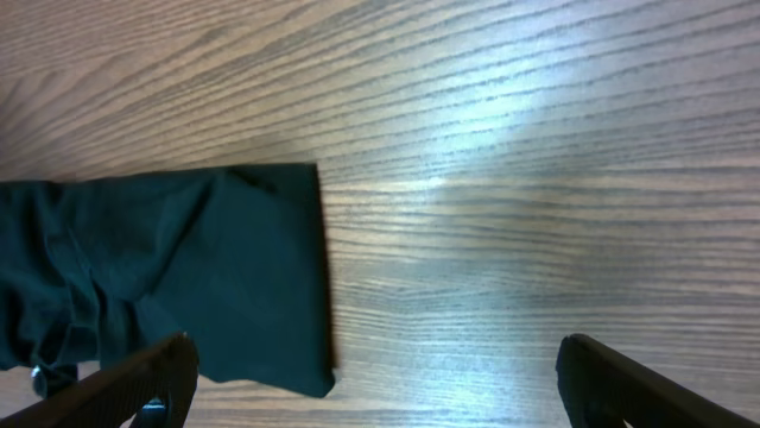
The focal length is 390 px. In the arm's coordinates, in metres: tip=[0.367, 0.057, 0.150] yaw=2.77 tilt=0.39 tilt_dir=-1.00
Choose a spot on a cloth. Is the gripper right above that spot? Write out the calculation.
Cloth: pixel (149, 256)
Where the gripper would land: (457, 219)
Offset right in the image ≈ -0.238 m
Offset up in the image ≈ -0.044 m
Image right, in the arm's axes = (cos(yaw), sin(yaw)) = (cos(2.77), sin(2.77)) = (-0.932, 0.363)
Image up, in the arm's axes = (-sin(yaw), cos(yaw)) = (-0.363, -0.932)
Move = offset right · image right + offset up · image up = -0.238 · (-0.932, 0.363) + (-0.044) · (-0.363, -0.932) = (0.238, -0.045) m
Goal = tip + move = (0.367, 0.057) + (0.238, -0.045) = (0.605, 0.012) m
Distance to move = √(0.238² + (-0.045)²) = 0.242 m
Lined up (within 0.02 m)? 0.242 ≥ 0.02, so no
